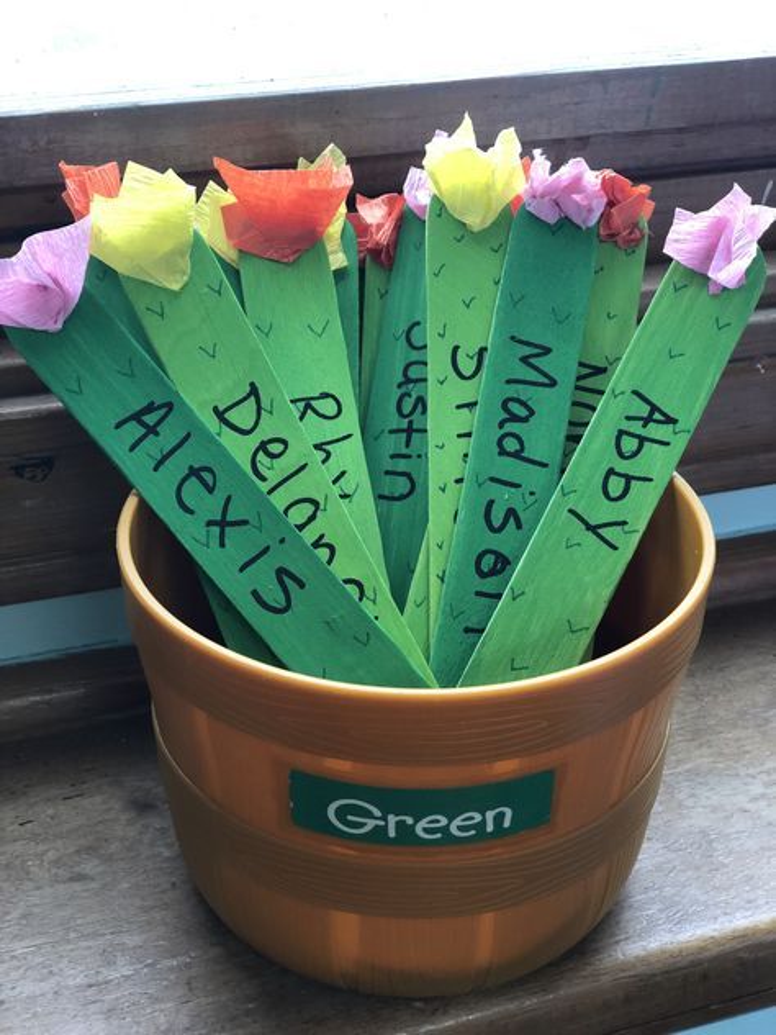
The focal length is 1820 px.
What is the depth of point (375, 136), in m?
0.491
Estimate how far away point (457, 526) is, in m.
0.422
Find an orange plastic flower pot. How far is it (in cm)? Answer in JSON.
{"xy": [418, 781], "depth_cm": 37.5}
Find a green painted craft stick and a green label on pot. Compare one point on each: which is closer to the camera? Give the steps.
Green painted craft stick: at (516, 424), depth ≈ 42.6 cm
Green label on pot: at (421, 809), depth ≈ 37.9 cm
Compare the depths: 37.9 < 42.6
Closer: green label on pot
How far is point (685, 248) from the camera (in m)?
0.416
